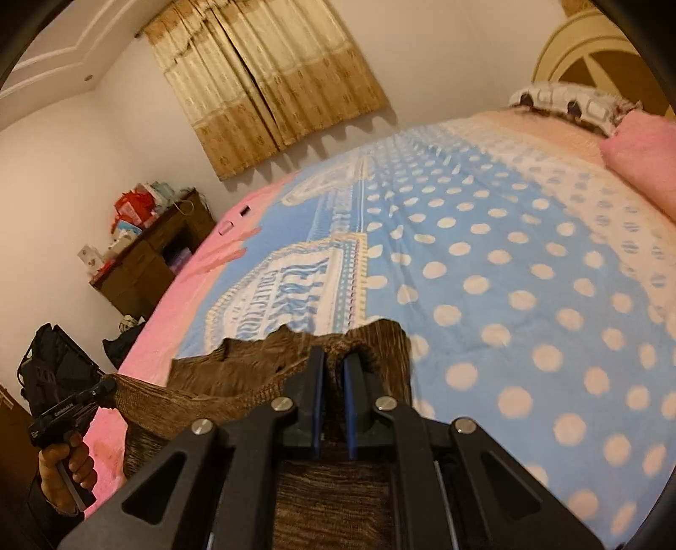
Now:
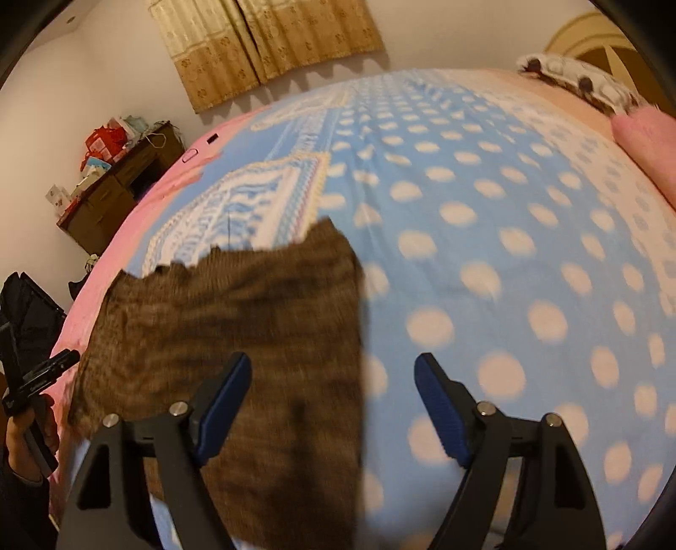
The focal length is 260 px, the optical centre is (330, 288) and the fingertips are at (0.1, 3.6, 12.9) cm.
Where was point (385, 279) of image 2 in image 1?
[426, 343]
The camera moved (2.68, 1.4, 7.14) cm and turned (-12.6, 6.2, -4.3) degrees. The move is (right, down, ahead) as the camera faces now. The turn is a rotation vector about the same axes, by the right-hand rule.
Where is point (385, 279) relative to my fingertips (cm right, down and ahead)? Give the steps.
Match in image 1: (426, 343)
Lens distortion: too large to triangulate
Estimated depth ~ 19.5 cm
Right of the camera = (x - centre x) * depth / focal length = (385 - 330) * 19.5 / 260 = 4.1 cm
Down from the camera = (y - centre y) * depth / focal length = (279 - 288) * 19.5 / 260 = -0.7 cm
Offset = (right, down, depth) - fingertips = (4.1, -0.7, 19.5) - (0.1, 3.6, 12.9) = (4.0, -4.3, 6.6) cm
Would the fingertips close on that exact spot? no
